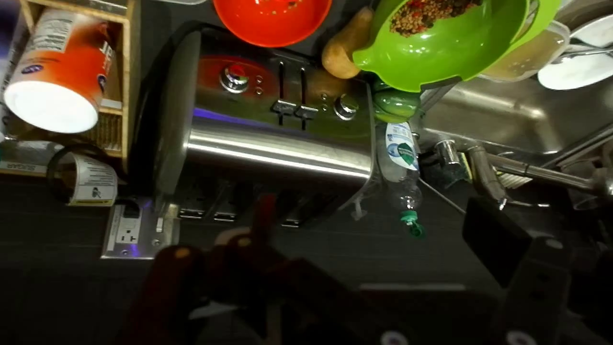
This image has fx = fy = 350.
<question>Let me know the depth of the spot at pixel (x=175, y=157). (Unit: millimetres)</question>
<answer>It's roughly 420 mm from the lens.</answer>
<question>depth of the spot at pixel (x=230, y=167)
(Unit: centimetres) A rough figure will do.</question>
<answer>Roughly 44 cm from the viewpoint.</answer>
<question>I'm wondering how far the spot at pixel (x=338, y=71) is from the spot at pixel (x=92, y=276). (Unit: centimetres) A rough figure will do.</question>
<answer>Looks like 47 cm.</answer>
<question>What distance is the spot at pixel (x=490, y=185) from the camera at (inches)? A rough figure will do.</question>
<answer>Looks like 31 in.</answer>
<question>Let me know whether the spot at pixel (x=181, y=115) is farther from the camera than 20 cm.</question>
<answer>Yes.</answer>
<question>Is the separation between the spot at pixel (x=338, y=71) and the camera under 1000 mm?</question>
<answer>Yes.</answer>
